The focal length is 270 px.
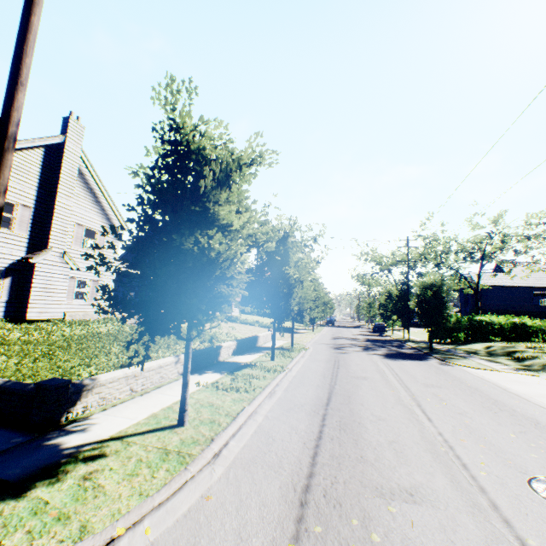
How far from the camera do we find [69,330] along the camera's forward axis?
1596 cm

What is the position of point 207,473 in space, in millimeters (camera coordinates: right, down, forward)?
(-1069, 3292, 4473)

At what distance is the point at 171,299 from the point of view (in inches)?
210

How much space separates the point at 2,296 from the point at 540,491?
20.6 m

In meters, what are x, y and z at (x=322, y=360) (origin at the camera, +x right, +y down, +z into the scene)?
(2.86, 5.01, 15.65)

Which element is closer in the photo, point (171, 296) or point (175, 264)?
point (171, 296)

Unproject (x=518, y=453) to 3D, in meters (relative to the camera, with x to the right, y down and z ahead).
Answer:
(5.14, 3.78, 5.72)

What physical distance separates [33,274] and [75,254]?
125 inches

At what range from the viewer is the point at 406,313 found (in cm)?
3306

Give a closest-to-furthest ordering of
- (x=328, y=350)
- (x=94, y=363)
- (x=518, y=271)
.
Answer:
(x=94, y=363), (x=328, y=350), (x=518, y=271)

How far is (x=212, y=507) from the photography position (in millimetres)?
3707

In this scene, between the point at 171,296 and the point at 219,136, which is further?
the point at 219,136

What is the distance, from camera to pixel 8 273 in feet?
46.5

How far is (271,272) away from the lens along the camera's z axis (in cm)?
1356

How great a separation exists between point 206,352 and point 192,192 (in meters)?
8.16

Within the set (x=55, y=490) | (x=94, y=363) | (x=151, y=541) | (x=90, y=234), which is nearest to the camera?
(x=151, y=541)

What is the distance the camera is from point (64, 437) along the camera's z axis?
5176mm

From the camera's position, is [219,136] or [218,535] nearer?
[218,535]

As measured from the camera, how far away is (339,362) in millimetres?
15367

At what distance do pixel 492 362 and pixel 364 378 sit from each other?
1226 centimetres

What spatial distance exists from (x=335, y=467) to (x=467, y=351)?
81.8 ft

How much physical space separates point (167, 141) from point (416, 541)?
8173 mm

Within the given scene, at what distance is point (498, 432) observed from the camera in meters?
6.72
